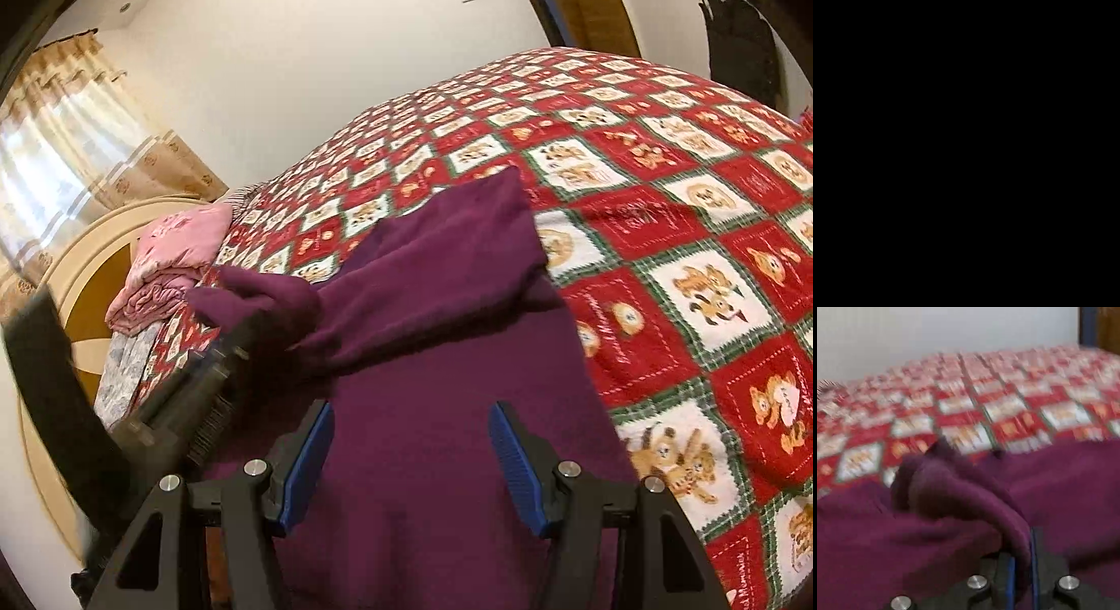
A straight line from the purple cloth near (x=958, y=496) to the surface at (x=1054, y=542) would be 0.12 metres long.
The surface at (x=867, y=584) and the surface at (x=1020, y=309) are 2.26 metres apart.
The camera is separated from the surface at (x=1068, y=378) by 0.64 metres.
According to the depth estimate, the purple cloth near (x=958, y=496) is 0.12 metres from the camera.
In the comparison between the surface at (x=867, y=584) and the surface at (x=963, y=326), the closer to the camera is the surface at (x=867, y=584).
